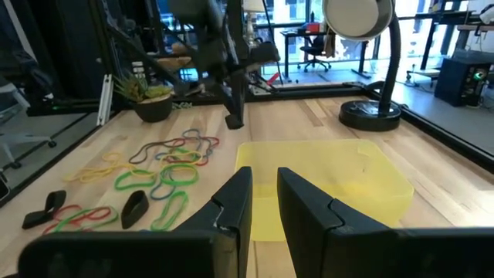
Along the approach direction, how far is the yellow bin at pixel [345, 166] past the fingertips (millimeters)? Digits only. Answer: 230
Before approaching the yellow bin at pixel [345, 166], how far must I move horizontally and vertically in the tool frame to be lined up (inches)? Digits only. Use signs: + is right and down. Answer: 5, 4
